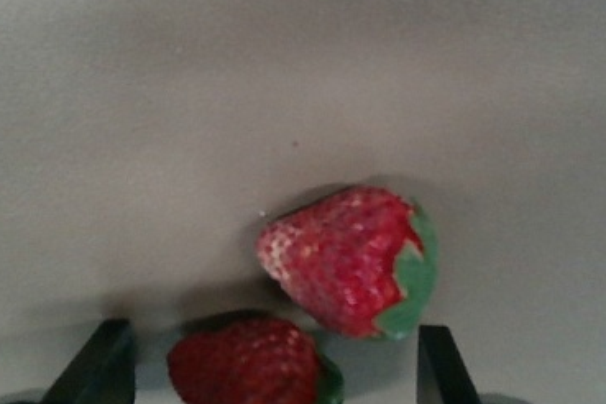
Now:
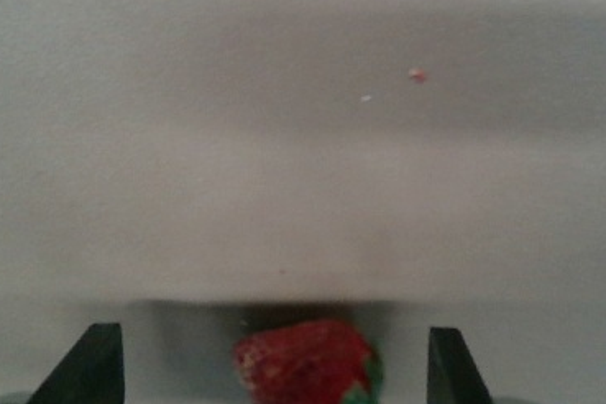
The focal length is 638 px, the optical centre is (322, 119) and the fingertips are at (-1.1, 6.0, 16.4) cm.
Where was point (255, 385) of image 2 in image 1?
[289, 272]
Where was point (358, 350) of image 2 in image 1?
[401, 210]
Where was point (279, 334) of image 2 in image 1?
[306, 214]
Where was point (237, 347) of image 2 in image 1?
[261, 239]
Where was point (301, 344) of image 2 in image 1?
[333, 217]
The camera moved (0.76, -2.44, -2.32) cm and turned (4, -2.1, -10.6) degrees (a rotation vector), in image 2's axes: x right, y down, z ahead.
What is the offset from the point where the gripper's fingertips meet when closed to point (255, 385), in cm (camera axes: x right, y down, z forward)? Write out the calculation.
Same point in image 1: (289, 272)
Lens distortion: small
Corrected for the turn = (289, 272) rotated by (-4, 2.1, 10.6) degrees = (280, 313)
Parallax in y = 313 - 385 = -72 px
Pixels from centre = 313 - 119 = 194 px
Depth = (focal length × move down - pixels from centre × move ahead) / parallax = (638 × (-2.44) - 194 × (-2.32)) / (-72) = (-1556.72 - (-450.08)) / (-72) = -1106.64 / (-72) = 15.4 cm
Right of the camera = (x - centre x) × depth / focal length = (255 - 322) × 15.4 / 638 = -1.6 cm
Down from the camera = (y - centre y) × depth / focal length = (385 - 119) × 15.4 / 638 = 6.4 cm
From the fingertips = (right, down, depth) - fingertips = (-1.6, 6.4, 15.4) - (-1.1, 6.0, 16.4) = (-0.5, 0.4, -1.0) cm
Is that point where the fingertips would close? yes
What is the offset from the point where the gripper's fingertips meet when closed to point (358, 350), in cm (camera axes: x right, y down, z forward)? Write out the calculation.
Same point in image 1: (401, 210)
Lens distortion: small
Corrected for the turn = (401, 210) rotated by (-4, 2.1, 10.6) degrees = (403, 272)
Parallax in y = 272 - 350 = -78 px
Pixels from centre = 272 - 119 = 153 px
Depth = (focal length × move down - pixels from centre × move ahead) / parallax = (638 × (-2.44) - 153 × (-2.32)) / (-78) = (-1556.72 - (-354.96)) / (-78) = -1201.76 / (-78) = 15.4 cm
Right of the camera = (x - centre x) × depth / focal length = (358 - 322) × 15.4 / 638 = 0.9 cm
Down from the camera = (y - centre y) × depth / focal length = (350 - 119) × 15.4 / 638 = 5.6 cm
From the fingertips = (right, down, depth) - fingertips = (0.9, 5.6, 15.4) - (-1.1, 6.0, 16.4) = (2.0, -0.4, -1.0) cm
Is that point where the fingertips would close? yes
